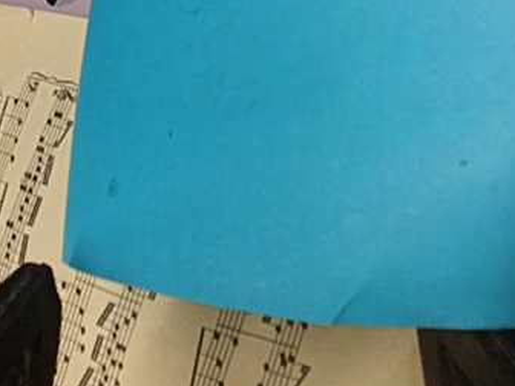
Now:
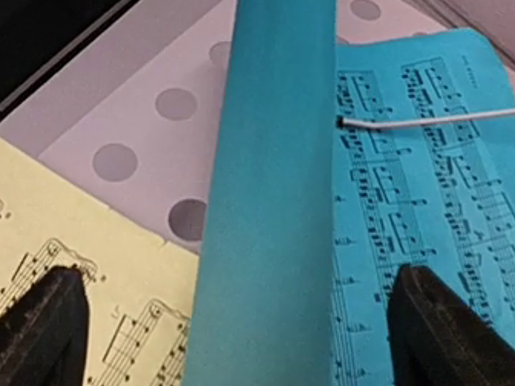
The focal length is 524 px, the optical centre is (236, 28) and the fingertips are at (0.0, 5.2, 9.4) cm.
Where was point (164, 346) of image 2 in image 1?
[42, 117]
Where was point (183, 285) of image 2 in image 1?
[54, 49]
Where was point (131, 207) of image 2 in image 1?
out of view
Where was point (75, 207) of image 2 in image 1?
out of view
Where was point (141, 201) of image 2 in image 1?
out of view
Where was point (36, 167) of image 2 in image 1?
out of view
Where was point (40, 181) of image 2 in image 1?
out of view
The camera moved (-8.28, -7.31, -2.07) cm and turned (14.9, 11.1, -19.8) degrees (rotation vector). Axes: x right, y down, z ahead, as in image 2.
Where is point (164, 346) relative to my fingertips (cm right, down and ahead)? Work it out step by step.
Same point in image 1: (42, 117)
Lens distortion: large, but it has little effect on this depth
With the camera's turn undone = (42, 117) rotated by (-14.9, -11.1, 19.8) degrees = (-150, 176)
Parallax in x = -150 - 164 = -314 px
Pixels from centre = -150 - 236 = -386 px
Depth = (focal length * move right - pixels from centre * move ahead) / parallax = (524 * (-8.28) - (-386) * (-2.07)) / (-314) = (-4338.72 - 799.02) / (-314) = -5137.74 / (-314) = 16.4 cm
Right of the camera: about -2.6 cm
Down from the camera: about 11.5 cm
From the fingertips = (right, down, depth) - fingertips = (-2.6, 11.5, 16.4) - (0.0, 5.2, 9.4) = (-2.6, 6.3, 7.0) cm
Is that point where the fingertips would close? no
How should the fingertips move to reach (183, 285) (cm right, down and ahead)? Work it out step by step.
Same point in image 1: (54, 49)
Lens distortion: large, but it has little effect on this depth
With the camera's turn undone = (54, 49) rotated by (-14.9, -11.1, 19.8) degrees = (-97, 105)
Parallax in x = -97 - 183 = -280 px
Pixels from centre = -97 - 236 = -333 px
Depth = (focal length * move right - pixels from centre * move ahead) / parallax = (524 * (-8.28) - (-333) * (-2.07)) / (-280) = (-4338.72 - 689.31) / (-280) = -5028.03 / (-280) = 18.0 cm
Right of the camera: about -2.0 cm
Down from the camera: about 9.7 cm
From the fingertips = (right, down, depth) - fingertips = (-2.0, 9.7, 18.0) - (0.0, 5.2, 9.4) = (-2.0, 4.5, 8.6) cm
Is that point where the fingertips would close? no
